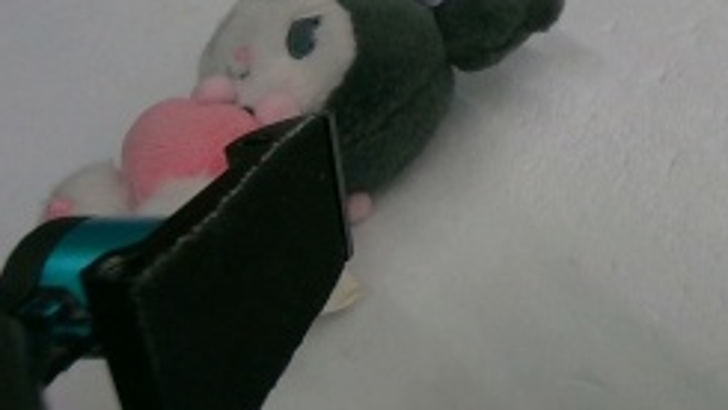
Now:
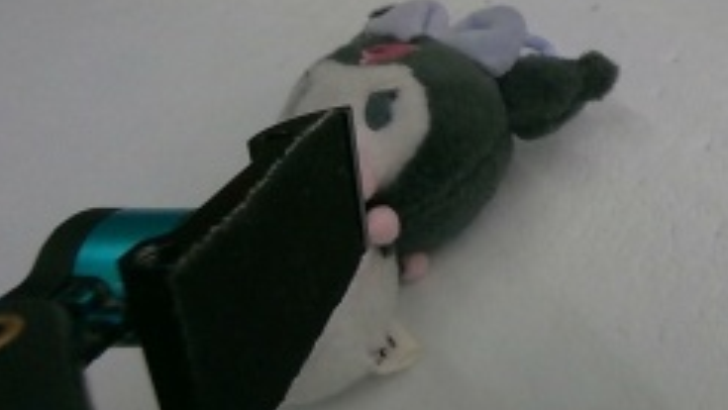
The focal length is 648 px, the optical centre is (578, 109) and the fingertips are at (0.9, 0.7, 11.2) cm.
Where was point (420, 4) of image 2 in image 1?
out of view
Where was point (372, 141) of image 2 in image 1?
[295, 69]
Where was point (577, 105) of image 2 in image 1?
[521, 35]
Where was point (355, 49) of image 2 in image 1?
out of view
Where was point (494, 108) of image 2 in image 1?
[429, 36]
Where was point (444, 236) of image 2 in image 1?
[384, 174]
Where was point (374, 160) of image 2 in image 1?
[298, 89]
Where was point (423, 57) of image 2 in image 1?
out of view
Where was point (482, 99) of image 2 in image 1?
[415, 27]
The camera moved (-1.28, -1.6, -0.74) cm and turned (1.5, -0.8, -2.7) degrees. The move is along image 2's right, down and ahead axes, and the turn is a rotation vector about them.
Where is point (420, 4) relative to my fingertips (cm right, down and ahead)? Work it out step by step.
In image 1: out of view, so can't triangulate
Estimated depth ≈ 19.9 cm
Right of the camera = (x − centre x) × depth ÷ focal length = (420 − 578) × 19.9 ÷ 648 = -4.9 cm
Down from the camera = (y − centre y) × depth ÷ focal length = (4 − 109) × 19.9 ÷ 648 = -3.2 cm
From the fingertips = (right, down, depth) − fingertips = (-4.9, -3.2, 19.9) − (0.9, 0.7, 11.2) = (-5.8, -3.9, 8.7) cm
Between the fingers? no
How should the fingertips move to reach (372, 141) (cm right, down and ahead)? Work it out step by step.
In image 1: (295, 69)
Lens distortion: small
Without the rotation = (295, 69) rotated by (-1.5, 0.8, 2.7) degrees = (308, 73)
Disparity in y = 73 − 141 = -68 px
Pixels from centre = 73 − 109 = -36 px
Depth = (focal length × move down − pixels from centre × move ahead) ÷ disparity = (648 × (-1.6) − (-36) × (-0.74)) ÷ (-68) = (-1036.8 − 26.64) ÷ (-68) = -1063.44 ÷ (-68) = 15.6 cm
Right of the camera = (x − centre x) × depth ÷ focal length = (372 − 578) × 15.6 ÷ 648 = -5.0 cm
Down from the camera = (y − centre y) × depth ÷ focal length = (141 − 109) × 15.6 ÷ 648 = 0.8 cm
From the fingertips = (right, down, depth) − fingertips = (-5.0, 0.8, 15.6) − (0.9, 0.7, 11.2) = (-5.9, 0.1, 4.4) cm
Between the fingers? no
